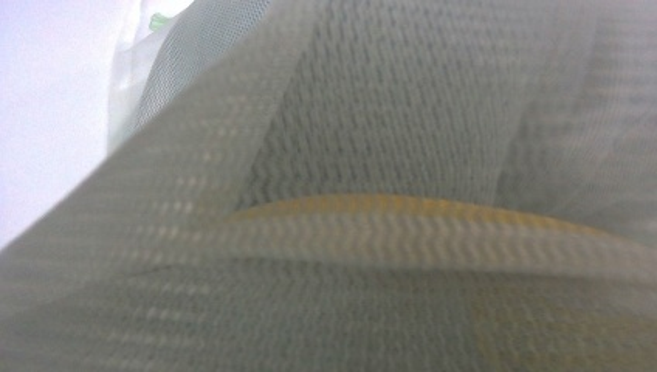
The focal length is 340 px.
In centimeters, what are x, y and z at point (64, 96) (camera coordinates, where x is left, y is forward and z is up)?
(15.3, 19.4, 5.1)

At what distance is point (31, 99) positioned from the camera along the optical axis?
189 mm

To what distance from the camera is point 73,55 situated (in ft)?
0.69

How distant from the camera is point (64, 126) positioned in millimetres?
183

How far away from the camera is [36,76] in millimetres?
199

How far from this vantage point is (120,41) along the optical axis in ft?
0.72

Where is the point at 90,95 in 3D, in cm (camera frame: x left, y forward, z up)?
(13.9, 19.6, 5.3)

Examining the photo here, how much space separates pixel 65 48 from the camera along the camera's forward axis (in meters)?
0.21

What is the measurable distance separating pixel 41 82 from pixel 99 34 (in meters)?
0.05

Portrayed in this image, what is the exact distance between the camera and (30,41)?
0.21 meters

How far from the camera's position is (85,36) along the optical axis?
0.22m
